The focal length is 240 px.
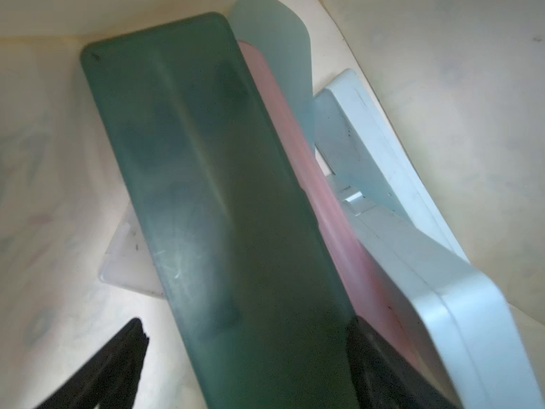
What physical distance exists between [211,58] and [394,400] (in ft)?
0.471

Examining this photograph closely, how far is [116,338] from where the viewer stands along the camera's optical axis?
7.5 centimetres

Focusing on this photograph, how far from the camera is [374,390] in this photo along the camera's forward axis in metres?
0.090

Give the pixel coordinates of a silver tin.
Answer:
[433,283]

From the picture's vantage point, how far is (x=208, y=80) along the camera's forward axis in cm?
10.9

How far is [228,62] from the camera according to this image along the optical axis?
11.2 centimetres

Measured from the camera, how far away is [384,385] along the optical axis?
8.5 centimetres

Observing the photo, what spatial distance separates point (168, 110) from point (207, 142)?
0.074ft

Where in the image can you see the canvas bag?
[9,154]

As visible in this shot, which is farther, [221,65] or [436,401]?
[221,65]

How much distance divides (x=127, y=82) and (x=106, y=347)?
99 mm

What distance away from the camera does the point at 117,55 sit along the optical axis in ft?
0.324

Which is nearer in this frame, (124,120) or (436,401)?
(436,401)

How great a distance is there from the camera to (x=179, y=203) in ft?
0.328

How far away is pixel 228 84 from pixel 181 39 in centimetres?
3.0

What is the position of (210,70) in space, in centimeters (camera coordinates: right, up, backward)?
(-3.0, 6.0, -11.0)

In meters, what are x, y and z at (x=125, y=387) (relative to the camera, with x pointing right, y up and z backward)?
(-0.050, -0.058, -0.077)

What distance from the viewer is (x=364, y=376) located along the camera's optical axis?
0.096 m
